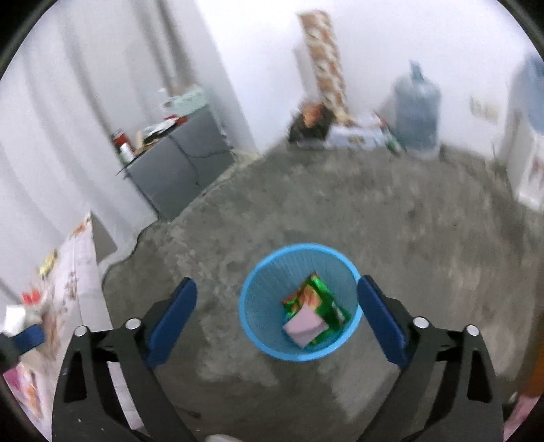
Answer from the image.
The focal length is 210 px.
Query: Where along the depth axis is the point at [231, 139], counting from the camera? Report lengths in cm. Leave out the unit.
Result: 123.4
Query: I need to know if the point at [309, 97] is closer than 200 cm to the camera.
Result: yep
Query: Guess how far the point at [181, 275] is from the lens. Report lengths in cm. Leave out the unit.
Result: 79.4
Query: Please compute the straight-line distance between the point at [231, 139] and the point at [338, 127]. Report lengths in cm. Leave out the unit.
Result: 64.9
Query: Which is closer to the camera if you compare the point at [413, 153] and the point at [310, 83]?
Result: point at [413, 153]
Query: Please determine how far apart the point at [310, 83] and the point at [413, 153] are. Report lengths in cm. Leave out the unit.
Result: 82.8
